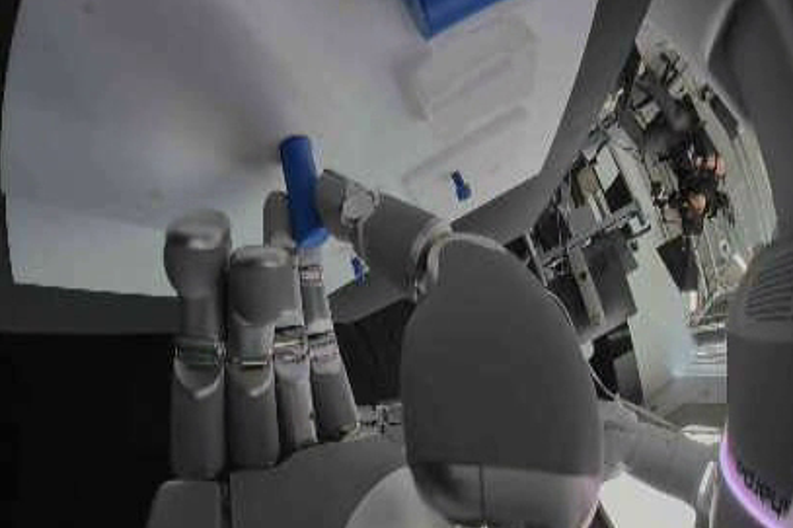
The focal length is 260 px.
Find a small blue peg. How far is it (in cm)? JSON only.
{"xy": [301, 188], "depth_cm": 11.4}
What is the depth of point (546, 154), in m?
0.250
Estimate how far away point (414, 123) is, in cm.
15.4
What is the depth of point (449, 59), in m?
0.115
